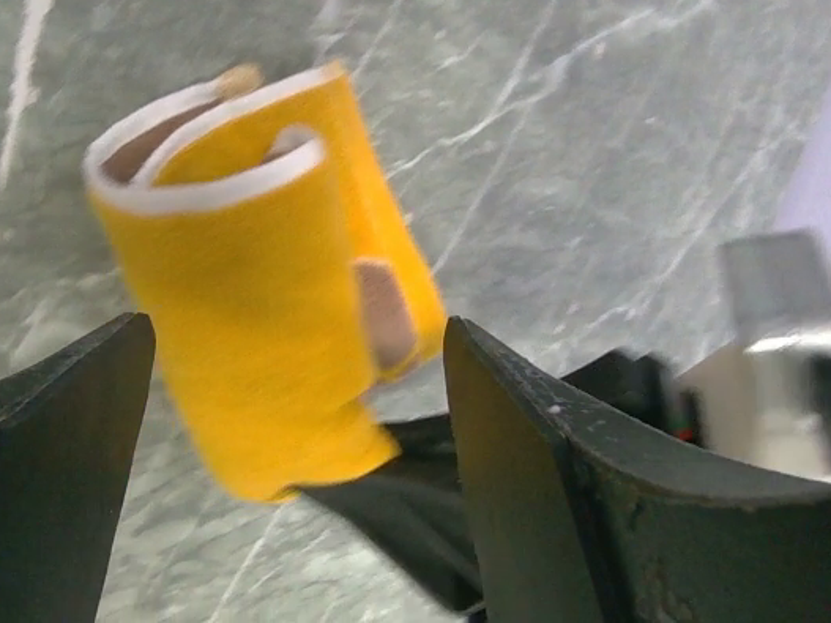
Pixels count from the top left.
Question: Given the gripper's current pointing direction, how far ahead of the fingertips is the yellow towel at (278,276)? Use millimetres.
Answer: Estimated 31 millimetres.

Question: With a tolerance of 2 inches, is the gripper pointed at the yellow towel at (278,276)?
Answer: Yes

